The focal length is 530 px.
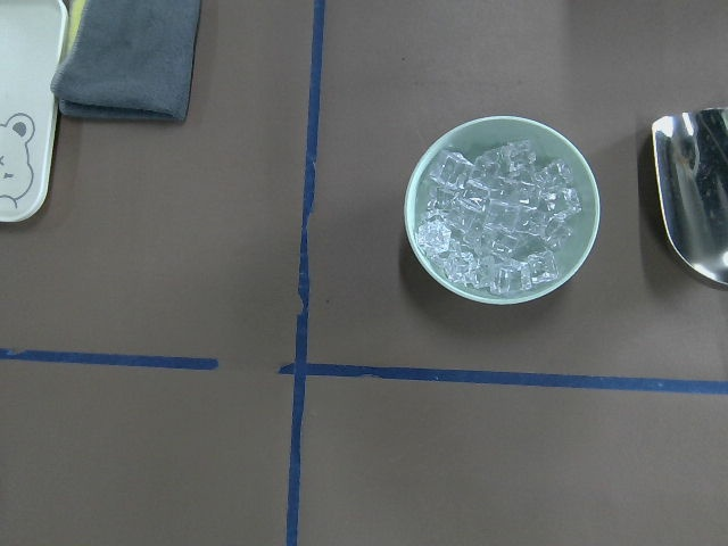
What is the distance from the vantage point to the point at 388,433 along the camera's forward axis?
42.7cm

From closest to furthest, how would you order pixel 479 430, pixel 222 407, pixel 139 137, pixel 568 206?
pixel 568 206, pixel 479 430, pixel 222 407, pixel 139 137

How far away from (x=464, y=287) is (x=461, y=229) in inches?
1.74

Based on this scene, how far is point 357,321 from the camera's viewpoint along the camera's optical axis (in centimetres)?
43.7

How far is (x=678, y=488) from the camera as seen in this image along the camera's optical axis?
1.299ft

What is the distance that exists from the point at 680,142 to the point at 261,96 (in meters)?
0.343

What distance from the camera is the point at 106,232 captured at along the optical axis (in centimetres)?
47.3

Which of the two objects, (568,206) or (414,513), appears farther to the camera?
(414,513)

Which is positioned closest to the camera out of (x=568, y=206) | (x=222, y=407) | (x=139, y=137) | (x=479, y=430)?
(x=568, y=206)

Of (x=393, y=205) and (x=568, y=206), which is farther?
(x=393, y=205)

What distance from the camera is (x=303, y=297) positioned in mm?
445

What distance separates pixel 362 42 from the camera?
45.5 centimetres

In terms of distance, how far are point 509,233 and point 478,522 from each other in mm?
227

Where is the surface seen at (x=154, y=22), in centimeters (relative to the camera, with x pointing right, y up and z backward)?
(-18.7, 22.0, -46.4)

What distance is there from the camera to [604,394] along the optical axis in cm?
40.8

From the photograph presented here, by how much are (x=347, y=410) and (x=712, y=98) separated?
38.4cm

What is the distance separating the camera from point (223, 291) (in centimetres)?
45.5

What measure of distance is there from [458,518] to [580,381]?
0.472 feet

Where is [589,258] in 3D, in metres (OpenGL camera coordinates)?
(0.178, 0.010, -0.417)

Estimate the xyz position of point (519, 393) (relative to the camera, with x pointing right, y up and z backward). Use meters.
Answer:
(0.122, -0.096, -0.416)

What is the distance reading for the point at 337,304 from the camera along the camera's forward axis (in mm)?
441

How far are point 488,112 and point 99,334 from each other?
0.388 metres

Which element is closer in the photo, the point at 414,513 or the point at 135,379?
the point at 414,513
